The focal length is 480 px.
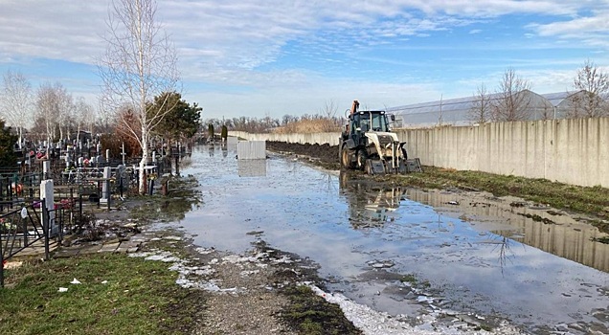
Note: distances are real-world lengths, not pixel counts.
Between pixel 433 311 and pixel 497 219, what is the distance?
6.55 meters

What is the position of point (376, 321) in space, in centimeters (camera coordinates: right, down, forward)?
(80, 170, 530)

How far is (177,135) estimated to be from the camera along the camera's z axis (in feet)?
125

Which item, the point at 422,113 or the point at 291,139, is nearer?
the point at 422,113

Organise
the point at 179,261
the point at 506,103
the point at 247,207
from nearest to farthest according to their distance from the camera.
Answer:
1. the point at 179,261
2. the point at 247,207
3. the point at 506,103

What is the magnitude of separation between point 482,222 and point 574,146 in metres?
6.96

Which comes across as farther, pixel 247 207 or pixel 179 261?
pixel 247 207

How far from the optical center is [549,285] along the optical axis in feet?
21.4

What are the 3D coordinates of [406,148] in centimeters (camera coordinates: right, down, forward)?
(608, -111, 2853)

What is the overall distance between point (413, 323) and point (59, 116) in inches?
2069

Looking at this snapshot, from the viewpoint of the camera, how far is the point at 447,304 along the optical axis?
5.83 m

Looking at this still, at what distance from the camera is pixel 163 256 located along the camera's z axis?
8.20 m

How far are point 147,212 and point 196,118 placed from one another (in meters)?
31.3

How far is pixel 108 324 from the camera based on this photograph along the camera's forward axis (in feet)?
16.6

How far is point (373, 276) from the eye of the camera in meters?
7.05

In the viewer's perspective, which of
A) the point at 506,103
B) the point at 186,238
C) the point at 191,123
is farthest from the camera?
the point at 191,123

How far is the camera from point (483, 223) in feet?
35.9

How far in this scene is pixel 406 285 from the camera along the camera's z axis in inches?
259

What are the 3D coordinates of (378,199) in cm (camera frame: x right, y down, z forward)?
(232, 100, 1493)

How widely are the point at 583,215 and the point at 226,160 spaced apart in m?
26.9

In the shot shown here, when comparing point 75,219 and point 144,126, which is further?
point 144,126

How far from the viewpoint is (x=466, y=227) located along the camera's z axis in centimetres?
1059

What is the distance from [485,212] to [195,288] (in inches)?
336
